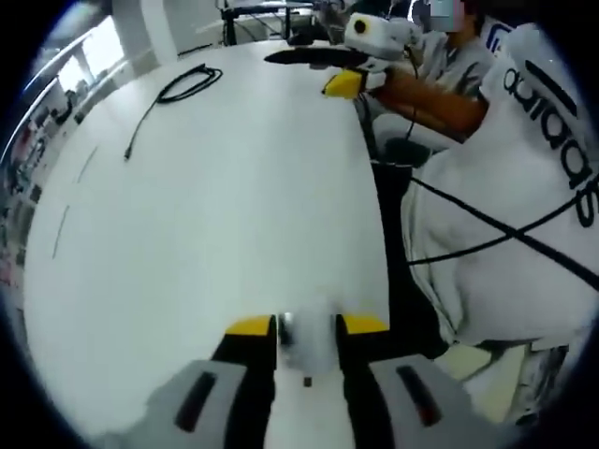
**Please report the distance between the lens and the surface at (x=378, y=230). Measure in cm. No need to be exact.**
17 cm

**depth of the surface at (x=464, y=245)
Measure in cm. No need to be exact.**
20 cm

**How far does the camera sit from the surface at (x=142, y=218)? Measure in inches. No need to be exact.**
7 in

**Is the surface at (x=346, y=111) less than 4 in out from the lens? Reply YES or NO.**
NO

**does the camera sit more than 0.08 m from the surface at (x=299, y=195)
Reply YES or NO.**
YES

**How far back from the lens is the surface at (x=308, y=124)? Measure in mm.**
228 mm

